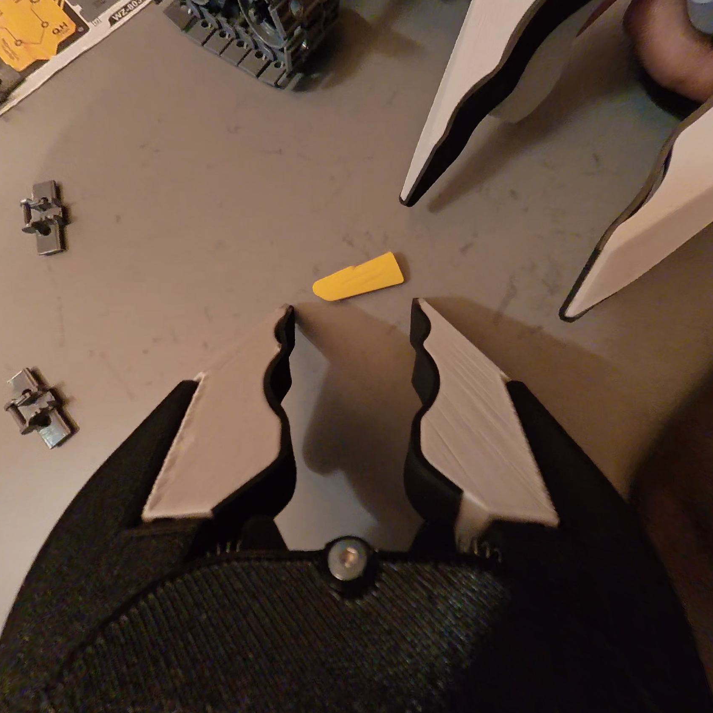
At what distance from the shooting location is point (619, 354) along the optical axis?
0.15 meters

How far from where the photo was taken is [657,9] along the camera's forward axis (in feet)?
0.39

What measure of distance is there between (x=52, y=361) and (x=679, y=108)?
1.037 ft

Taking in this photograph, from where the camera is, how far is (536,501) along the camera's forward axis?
6.6 cm

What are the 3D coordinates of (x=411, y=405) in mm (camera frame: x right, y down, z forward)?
(23, 21, 147)

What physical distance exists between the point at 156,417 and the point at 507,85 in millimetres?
146

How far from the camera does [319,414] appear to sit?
149 millimetres

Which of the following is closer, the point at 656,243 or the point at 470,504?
the point at 470,504

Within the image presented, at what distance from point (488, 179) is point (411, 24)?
0.311ft

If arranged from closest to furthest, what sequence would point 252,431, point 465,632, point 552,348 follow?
point 465,632 < point 252,431 < point 552,348

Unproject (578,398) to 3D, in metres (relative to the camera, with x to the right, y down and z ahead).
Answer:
(0.093, 0.018, 0.145)

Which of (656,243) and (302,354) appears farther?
(302,354)

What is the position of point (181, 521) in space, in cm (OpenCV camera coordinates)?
(-3.1, 3.0, 6.2)

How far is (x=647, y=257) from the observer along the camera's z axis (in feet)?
0.31

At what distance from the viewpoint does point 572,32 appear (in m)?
0.12

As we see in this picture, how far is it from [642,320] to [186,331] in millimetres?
202

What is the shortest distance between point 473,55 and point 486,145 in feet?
0.20

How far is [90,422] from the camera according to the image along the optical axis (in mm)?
151

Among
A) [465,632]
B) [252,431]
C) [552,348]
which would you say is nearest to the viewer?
[465,632]

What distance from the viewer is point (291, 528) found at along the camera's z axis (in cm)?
14.3

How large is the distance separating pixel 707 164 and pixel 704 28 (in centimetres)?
8.2

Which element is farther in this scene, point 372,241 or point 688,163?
point 372,241

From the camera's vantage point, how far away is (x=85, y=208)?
164 mm
